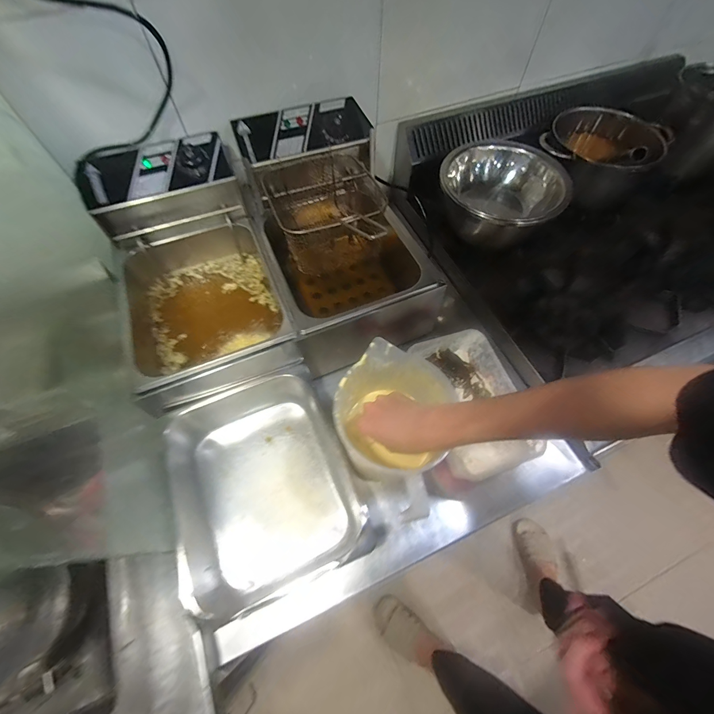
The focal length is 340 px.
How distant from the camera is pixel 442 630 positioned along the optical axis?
1121 mm

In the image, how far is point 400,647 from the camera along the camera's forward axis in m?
1.07

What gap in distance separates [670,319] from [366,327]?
0.63 meters

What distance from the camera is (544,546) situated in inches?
46.35

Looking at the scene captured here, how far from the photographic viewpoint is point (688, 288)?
748 millimetres

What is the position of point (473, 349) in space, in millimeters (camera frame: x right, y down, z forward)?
(236, -15, 690)

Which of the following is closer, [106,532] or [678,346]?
[106,532]

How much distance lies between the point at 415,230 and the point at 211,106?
0.52m

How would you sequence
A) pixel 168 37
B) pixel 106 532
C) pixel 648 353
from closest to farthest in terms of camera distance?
pixel 168 37, pixel 106 532, pixel 648 353

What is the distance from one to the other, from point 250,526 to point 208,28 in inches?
31.97

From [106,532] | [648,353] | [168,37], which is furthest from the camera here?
[648,353]

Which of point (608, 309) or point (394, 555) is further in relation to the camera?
point (608, 309)

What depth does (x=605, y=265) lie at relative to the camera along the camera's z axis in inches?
30.61

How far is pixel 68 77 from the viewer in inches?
19.78

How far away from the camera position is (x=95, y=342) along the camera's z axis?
2.053ft

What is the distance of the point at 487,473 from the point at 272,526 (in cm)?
37.9

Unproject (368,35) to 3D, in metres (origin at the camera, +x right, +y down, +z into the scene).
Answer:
(0.021, -0.588, 0.624)

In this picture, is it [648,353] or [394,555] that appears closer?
[394,555]

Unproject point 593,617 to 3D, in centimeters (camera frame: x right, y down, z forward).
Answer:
(22.4, 24.7, 32.3)

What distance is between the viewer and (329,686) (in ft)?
3.61

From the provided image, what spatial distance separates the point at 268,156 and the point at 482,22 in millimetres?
531

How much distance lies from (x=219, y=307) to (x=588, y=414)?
0.63 metres

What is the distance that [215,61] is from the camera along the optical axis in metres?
0.57
